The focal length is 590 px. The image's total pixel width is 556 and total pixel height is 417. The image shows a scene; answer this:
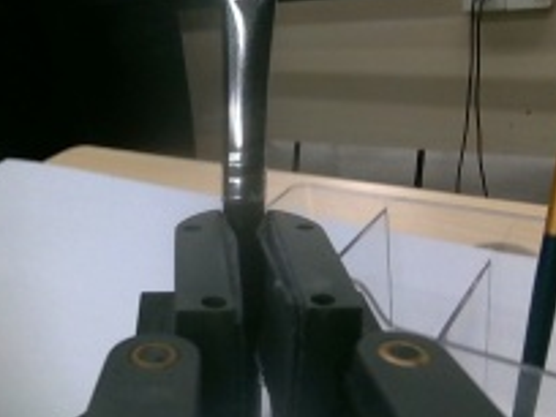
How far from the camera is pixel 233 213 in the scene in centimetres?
9.0

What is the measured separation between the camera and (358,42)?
62.63 inches

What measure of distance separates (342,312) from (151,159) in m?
0.618

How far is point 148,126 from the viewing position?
61.35 inches

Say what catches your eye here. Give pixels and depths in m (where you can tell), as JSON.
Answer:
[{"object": "dark-handled makeup brush", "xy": [246, 64], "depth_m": 0.090}, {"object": "clear divided organizer", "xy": [486, 295]}]

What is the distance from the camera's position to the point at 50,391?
30.9cm

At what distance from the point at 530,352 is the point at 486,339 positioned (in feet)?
0.120

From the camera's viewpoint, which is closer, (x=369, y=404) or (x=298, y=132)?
(x=369, y=404)

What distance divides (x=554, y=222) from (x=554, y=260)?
1.3 cm

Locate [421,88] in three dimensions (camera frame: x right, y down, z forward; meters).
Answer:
(0.352, -0.301, 1.569)

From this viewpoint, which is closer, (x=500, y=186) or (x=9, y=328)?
(x=9, y=328)

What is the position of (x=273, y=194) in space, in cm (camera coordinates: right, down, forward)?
(-0.6, -1.2, 53.3)

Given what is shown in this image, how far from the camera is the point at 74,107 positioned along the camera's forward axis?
1.643 meters

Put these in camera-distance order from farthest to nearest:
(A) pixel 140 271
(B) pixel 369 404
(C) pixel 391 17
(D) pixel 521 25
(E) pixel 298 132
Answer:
(E) pixel 298 132 > (C) pixel 391 17 > (D) pixel 521 25 > (A) pixel 140 271 > (B) pixel 369 404

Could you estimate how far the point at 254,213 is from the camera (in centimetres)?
9.0

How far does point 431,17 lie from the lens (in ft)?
4.838

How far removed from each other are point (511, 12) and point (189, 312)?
148.0cm

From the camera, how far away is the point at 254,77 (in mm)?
90
